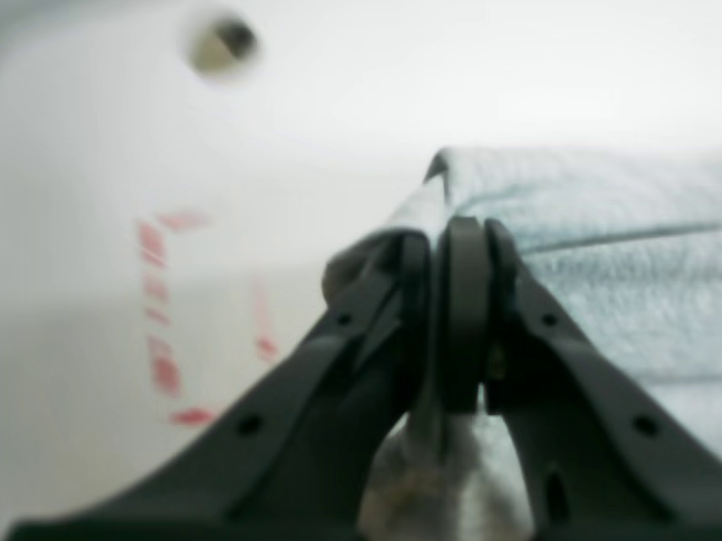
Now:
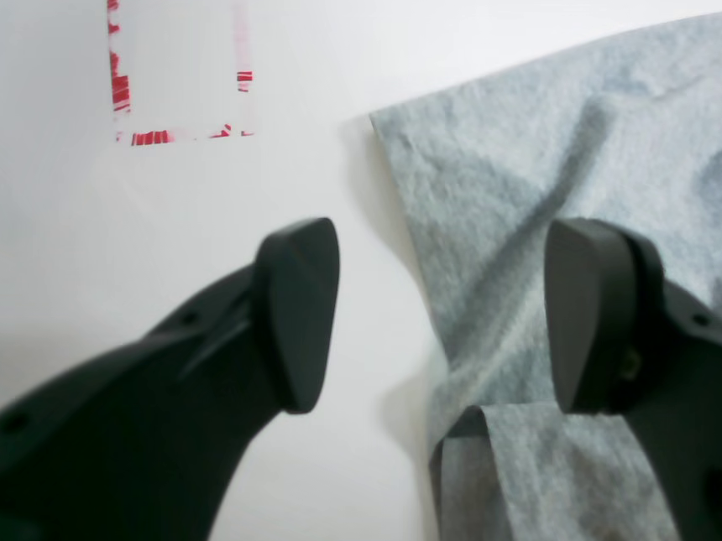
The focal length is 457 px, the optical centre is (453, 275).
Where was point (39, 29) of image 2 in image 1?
[117, 330]
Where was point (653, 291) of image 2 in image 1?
on the gripper
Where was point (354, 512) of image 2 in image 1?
out of view
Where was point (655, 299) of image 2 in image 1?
on the gripper
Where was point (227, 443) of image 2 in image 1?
on the gripper
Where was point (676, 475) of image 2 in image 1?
on the gripper
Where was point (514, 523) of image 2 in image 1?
out of view
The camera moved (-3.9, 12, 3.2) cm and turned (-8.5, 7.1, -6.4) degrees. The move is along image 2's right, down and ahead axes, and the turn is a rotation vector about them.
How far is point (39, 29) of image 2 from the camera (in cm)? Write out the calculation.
Match in image 1: (117, 330)
Lens distortion: too large to triangulate
Depth by eye ~ 29.1 cm
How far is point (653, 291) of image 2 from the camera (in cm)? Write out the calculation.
Match in image 1: it moves with the camera, so can't triangulate
Depth by eye ~ 8.0 cm
